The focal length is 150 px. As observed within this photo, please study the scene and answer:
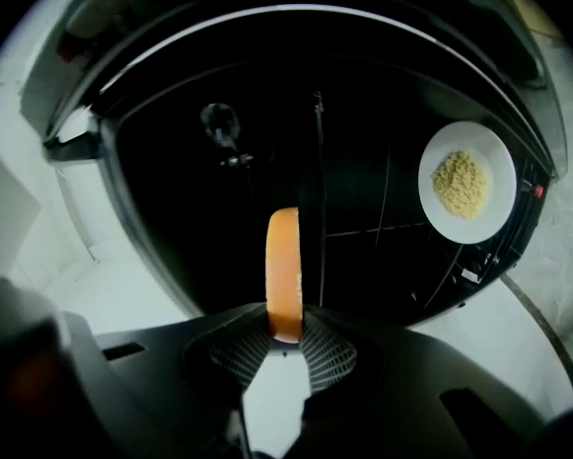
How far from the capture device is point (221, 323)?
0.06 meters

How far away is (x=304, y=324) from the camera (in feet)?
0.28

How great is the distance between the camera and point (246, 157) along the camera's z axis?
12.4 cm

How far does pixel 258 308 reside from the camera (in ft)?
0.29

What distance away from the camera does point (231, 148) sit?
11.5cm

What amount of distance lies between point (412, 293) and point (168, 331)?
35.3 cm

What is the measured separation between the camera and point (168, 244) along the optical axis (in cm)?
11.2

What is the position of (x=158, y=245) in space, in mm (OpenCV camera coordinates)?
(-109, 13, 104)

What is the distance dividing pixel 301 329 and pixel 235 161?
0.474 feet

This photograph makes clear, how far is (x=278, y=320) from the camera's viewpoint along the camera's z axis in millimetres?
88

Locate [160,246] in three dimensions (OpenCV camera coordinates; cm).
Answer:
(-10.8, 1.4, 10.6)

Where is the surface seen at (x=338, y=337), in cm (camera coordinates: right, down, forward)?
(2.5, 5.1, 5.9)

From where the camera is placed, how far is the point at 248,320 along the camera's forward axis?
0.08 meters

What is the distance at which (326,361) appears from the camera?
65 mm
